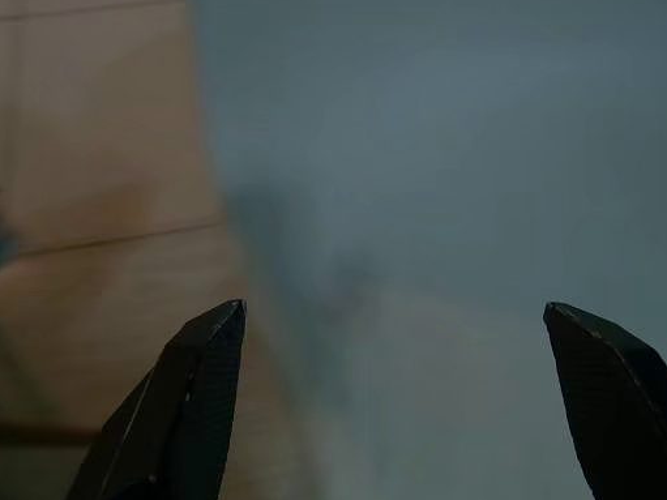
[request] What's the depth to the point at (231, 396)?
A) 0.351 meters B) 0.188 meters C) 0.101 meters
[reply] C) 0.101 meters
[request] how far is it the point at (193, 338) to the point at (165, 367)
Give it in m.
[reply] 0.008 meters
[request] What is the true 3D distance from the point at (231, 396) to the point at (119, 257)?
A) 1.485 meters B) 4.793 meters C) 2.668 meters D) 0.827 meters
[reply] D) 0.827 meters
